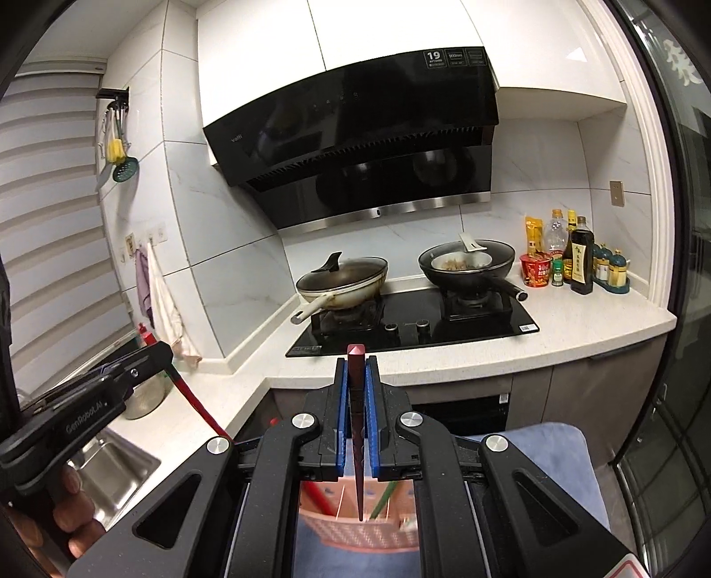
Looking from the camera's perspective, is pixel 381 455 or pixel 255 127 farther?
pixel 255 127

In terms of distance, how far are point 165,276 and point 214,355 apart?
0.30 m

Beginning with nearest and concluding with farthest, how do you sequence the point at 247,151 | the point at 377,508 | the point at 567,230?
the point at 377,508
the point at 247,151
the point at 567,230

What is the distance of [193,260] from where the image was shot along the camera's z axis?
2.281ft

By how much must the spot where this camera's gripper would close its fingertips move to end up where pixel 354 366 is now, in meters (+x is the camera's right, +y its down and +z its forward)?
(-0.002, -0.009, -0.016)

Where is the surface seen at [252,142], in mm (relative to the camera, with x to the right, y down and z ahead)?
(-326, -489, 715)

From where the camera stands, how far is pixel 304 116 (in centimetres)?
65.4

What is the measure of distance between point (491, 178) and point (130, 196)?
1.33 m

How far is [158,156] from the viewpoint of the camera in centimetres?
57.2

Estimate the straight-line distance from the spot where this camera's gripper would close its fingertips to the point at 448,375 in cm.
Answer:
55.0

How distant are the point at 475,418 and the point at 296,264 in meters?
0.98

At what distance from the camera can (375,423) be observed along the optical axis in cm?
8.1

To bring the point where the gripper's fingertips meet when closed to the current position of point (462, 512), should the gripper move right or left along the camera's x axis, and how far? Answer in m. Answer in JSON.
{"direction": "right", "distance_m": 0.022}

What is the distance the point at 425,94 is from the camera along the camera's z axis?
22.40 inches

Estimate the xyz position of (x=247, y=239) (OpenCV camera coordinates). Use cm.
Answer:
(-41.2, -22.5, 96.4)

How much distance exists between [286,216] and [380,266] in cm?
45.8

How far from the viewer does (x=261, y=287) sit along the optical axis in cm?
102.3

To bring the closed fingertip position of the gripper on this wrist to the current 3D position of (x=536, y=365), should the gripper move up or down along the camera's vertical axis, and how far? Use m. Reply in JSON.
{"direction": "down", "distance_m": 0.124}

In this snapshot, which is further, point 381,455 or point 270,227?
point 270,227

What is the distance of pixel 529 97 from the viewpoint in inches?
21.26

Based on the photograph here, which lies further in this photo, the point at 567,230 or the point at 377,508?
the point at 567,230

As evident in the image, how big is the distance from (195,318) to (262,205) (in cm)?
52.7

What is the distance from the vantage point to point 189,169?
2.197 ft

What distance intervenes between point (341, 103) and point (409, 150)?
28.9 cm

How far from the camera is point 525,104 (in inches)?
24.17

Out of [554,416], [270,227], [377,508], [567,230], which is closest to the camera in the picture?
[377,508]

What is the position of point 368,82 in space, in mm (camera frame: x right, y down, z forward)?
(30, -578, 568)
